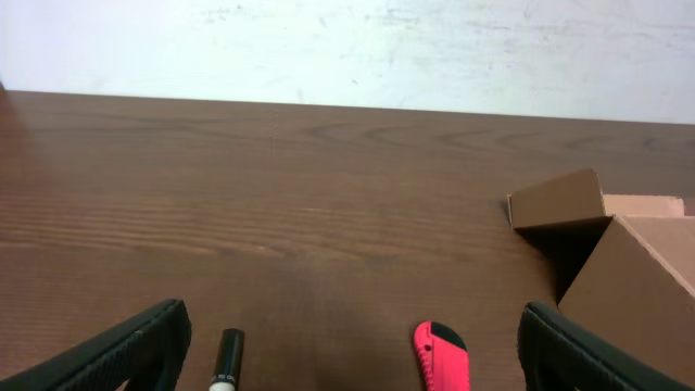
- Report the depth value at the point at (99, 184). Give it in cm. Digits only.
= 38.9
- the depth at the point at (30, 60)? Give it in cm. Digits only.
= 54.0
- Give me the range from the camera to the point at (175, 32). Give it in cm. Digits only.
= 51.4
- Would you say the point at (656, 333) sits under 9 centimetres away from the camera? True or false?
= false
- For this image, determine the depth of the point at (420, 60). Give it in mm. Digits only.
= 537
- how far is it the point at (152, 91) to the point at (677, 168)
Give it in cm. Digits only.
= 80.2
